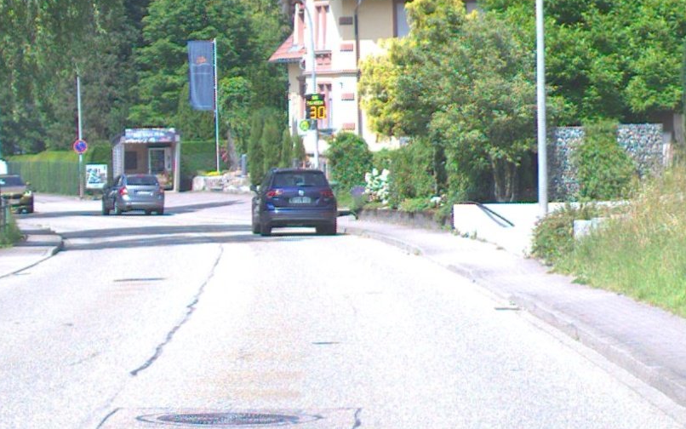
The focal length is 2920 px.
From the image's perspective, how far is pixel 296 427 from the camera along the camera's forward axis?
664 inches

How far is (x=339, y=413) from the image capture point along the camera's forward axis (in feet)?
58.6

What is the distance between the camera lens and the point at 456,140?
72452 mm

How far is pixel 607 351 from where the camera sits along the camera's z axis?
78.4 feet

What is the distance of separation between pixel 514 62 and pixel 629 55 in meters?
8.47

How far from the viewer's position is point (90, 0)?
61.1 m

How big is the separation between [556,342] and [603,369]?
3562 mm

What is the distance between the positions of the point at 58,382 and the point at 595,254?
19975 mm

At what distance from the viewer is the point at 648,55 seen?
71.8 metres

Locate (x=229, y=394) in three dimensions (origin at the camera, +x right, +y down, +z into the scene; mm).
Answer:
(-760, 1191, 19506)

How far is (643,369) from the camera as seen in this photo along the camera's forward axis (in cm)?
2182

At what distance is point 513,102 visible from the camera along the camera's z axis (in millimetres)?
63410

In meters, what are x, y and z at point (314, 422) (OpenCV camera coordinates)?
(-0.17, 1.23, 17.40)

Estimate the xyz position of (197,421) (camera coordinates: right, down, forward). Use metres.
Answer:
(-0.86, 1.21, 17.22)

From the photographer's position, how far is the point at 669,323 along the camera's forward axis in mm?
25573
